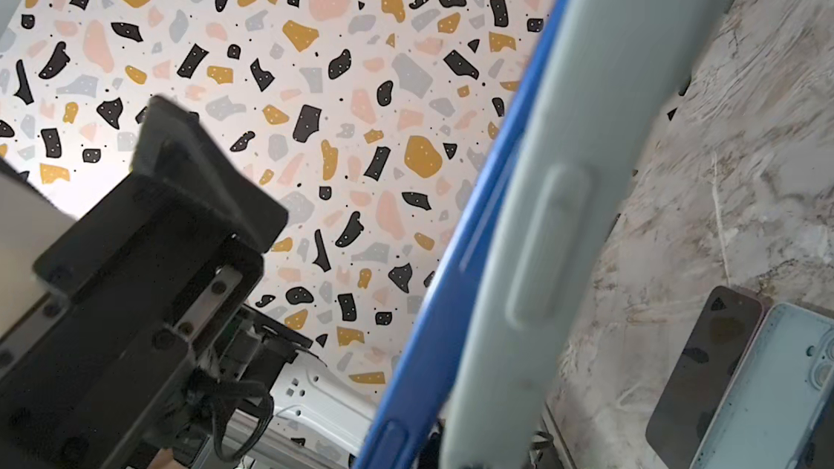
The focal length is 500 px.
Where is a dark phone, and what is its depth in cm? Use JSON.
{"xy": [728, 322], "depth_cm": 41.8}
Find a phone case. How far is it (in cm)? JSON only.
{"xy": [797, 350], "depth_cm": 35.4}
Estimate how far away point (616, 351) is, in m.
0.58
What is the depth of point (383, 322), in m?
0.80
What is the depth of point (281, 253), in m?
0.79
